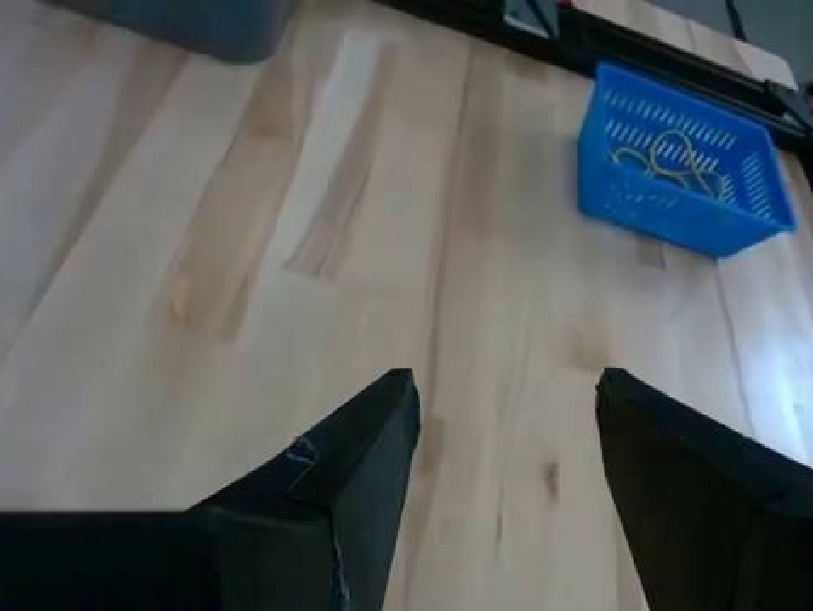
Prompt: Identify whether the blue basket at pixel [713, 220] is left or right of the gripper in the image.
Response: From what I can see, right.

Prompt: Where along the depth axis is the blue basket, counting from the camera?
Response: Close to 38.0 cm.

